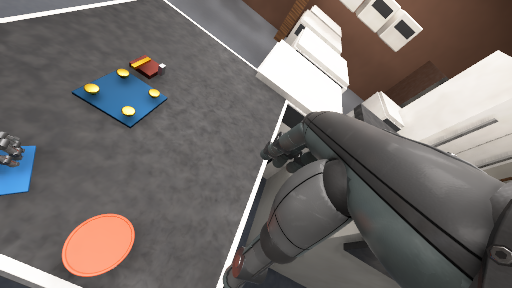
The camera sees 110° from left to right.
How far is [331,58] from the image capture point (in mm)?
2370

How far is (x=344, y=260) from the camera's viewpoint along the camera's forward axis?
100.1 cm

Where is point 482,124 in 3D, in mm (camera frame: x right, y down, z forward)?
(2594, -223, 2080)

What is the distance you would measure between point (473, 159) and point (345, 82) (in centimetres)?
209.3

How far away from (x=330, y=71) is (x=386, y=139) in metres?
2.368

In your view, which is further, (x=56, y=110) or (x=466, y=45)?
(x=466, y=45)

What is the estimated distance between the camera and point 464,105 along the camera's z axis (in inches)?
88.20

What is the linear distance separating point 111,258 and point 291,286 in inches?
66.13

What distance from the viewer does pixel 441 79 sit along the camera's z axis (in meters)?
3.568

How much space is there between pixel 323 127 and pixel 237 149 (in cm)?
78.7

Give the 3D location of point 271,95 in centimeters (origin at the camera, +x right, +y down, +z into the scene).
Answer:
(11.0, -34.3, 128.6)

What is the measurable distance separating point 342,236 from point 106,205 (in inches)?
36.00

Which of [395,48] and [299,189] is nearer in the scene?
[299,189]

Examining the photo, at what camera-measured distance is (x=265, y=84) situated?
4.338 feet

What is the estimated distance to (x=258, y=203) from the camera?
188.2 centimetres

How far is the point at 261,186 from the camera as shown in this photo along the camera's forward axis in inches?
79.15

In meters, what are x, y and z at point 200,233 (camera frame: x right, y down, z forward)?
(-0.189, 0.305, 0.618)

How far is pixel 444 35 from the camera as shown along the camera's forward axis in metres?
4.003

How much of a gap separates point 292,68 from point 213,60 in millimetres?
738

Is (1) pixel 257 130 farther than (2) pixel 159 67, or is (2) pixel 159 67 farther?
(1) pixel 257 130

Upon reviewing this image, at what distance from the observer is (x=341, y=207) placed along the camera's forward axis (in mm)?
80

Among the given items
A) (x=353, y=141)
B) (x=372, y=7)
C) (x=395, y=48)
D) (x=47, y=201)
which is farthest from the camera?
(x=395, y=48)

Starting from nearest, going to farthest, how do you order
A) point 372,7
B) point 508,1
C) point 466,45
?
point 372,7 < point 508,1 < point 466,45
